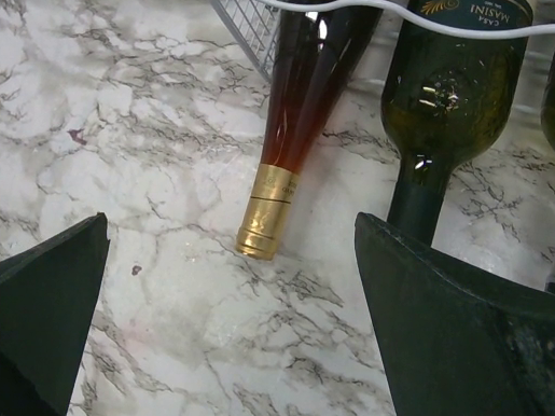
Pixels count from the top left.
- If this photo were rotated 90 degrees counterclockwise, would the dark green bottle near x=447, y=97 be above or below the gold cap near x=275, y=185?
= above
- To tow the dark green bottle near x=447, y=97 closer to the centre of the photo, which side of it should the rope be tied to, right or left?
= left
